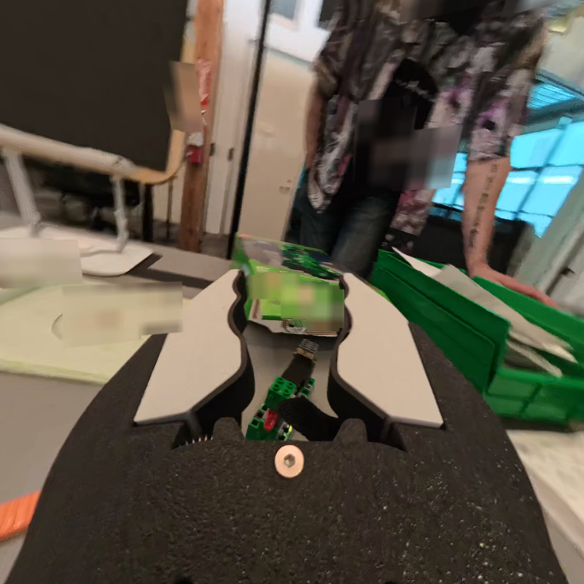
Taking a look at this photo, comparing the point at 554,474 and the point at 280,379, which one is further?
the point at 554,474

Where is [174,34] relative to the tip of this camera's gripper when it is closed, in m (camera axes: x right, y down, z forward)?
(-0.177, -0.376, 0.223)

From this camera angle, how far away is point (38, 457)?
154 millimetres

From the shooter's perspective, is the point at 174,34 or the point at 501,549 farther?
the point at 174,34

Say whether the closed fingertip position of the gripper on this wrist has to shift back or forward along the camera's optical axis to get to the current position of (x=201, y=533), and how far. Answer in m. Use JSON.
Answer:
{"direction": "back", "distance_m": 0.103}

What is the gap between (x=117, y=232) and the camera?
227.2 centimetres

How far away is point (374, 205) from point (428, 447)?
89.5 centimetres

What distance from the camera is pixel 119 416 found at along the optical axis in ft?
0.199

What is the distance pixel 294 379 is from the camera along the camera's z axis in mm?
204

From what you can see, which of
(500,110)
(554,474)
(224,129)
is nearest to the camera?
(554,474)

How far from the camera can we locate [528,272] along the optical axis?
3.264 m

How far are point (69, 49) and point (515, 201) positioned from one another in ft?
18.060

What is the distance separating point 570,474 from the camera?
0.226 m

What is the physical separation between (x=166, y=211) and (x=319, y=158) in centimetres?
341.6

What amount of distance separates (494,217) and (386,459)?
0.827 metres

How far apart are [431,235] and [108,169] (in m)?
1.345

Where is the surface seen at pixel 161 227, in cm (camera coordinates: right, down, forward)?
(-174.8, -86.5, 327.9)

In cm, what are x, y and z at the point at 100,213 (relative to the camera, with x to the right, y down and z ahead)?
(-171.8, -70.4, 220.1)

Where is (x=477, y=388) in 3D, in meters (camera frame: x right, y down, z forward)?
(0.196, 0.102, 0.259)

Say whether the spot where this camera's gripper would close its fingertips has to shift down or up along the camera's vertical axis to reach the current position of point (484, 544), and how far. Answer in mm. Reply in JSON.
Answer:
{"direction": "down", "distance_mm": 51}

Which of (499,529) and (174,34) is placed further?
(174,34)

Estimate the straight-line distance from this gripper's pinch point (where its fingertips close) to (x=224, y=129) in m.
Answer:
3.829

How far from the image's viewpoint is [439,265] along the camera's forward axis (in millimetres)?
517

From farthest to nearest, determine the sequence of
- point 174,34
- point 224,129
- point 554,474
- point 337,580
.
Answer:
1. point 224,129
2. point 174,34
3. point 554,474
4. point 337,580

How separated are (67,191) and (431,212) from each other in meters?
2.564

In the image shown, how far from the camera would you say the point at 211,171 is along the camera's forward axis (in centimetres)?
339.6

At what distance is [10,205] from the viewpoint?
1960 mm
